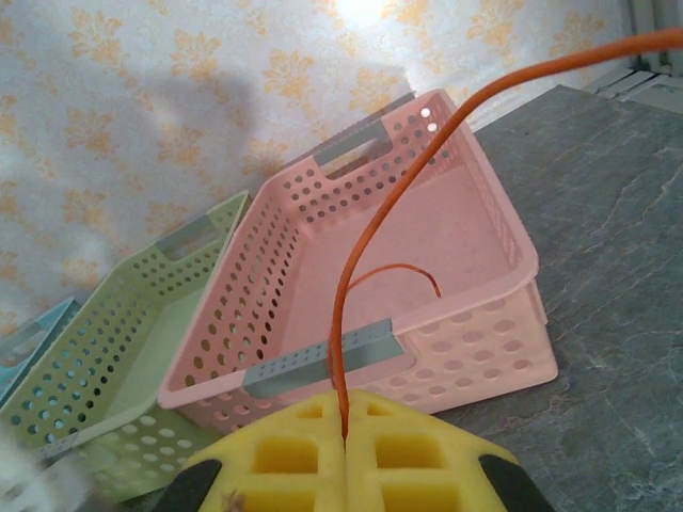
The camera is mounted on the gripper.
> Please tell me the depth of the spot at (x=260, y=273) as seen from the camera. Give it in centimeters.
approx. 37.1 centimeters
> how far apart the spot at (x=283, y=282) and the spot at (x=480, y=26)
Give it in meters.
approx. 0.333 meters
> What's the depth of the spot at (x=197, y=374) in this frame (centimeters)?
approx. 25.5 centimeters
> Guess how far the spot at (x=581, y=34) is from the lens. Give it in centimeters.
approx. 44.3 centimeters
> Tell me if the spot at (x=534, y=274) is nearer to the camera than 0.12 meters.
no
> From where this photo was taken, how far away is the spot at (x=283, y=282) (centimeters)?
approx. 39.6 centimeters
